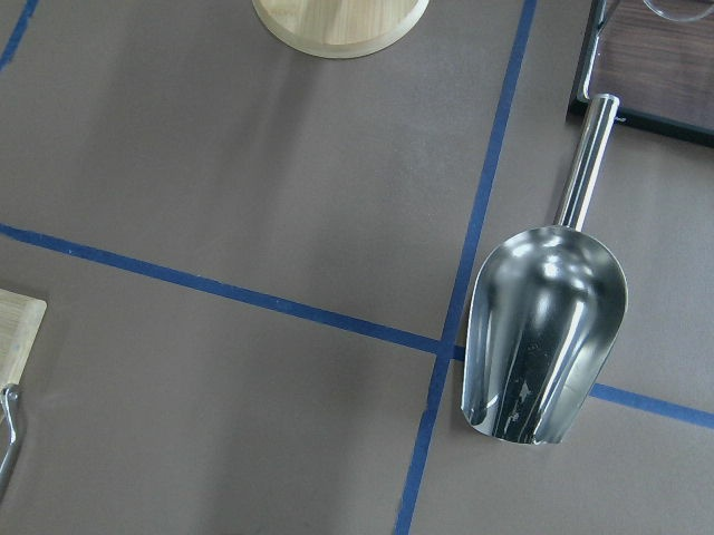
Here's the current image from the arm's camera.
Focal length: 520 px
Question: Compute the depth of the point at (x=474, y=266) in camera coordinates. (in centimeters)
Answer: 37.9

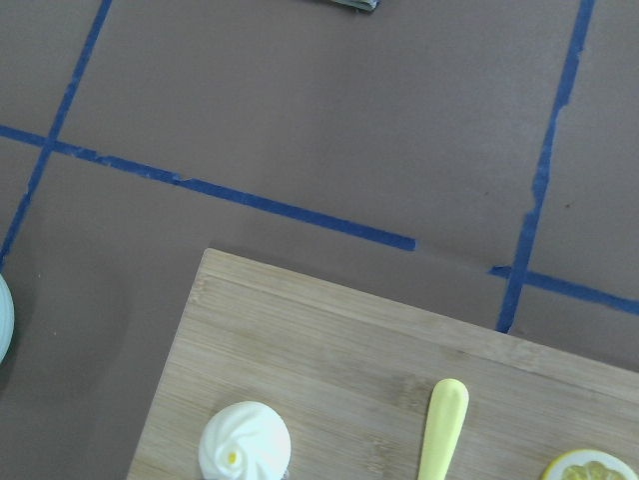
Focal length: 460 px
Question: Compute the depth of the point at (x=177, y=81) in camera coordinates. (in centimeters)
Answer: 39.3

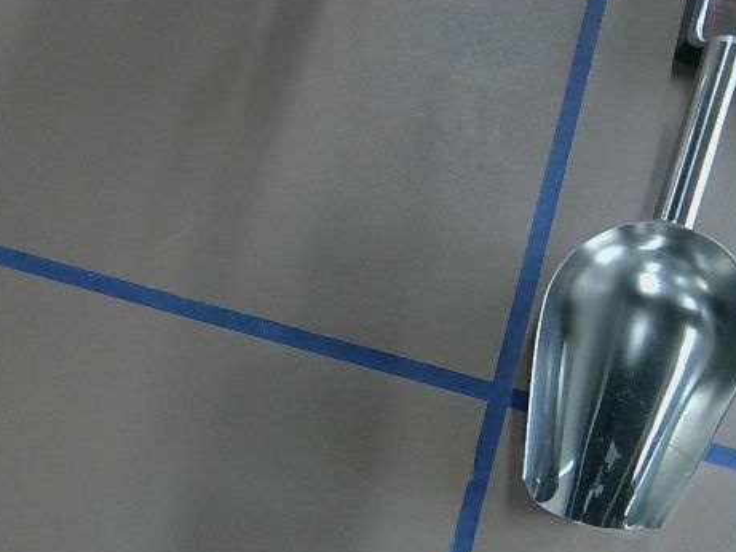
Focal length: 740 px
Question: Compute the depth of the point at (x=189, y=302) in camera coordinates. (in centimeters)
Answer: 38.4

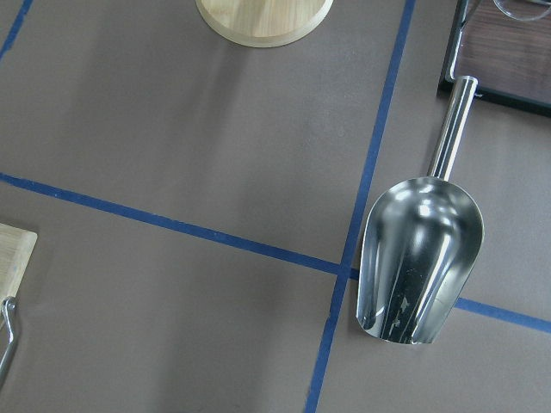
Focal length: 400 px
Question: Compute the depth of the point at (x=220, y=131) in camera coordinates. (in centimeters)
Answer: 39.8

